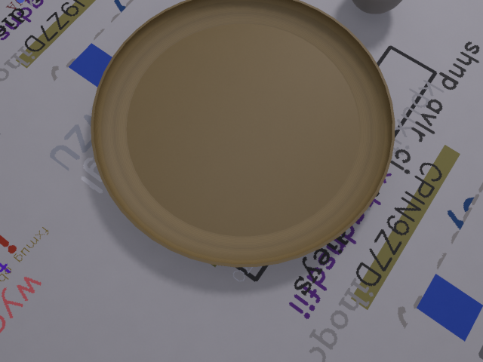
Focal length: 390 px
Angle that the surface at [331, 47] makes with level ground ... 17°
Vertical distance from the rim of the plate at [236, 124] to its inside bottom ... 1.1cm
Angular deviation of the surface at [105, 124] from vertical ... 61°
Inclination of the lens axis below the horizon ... 73°
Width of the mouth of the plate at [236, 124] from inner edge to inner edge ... 18.5cm
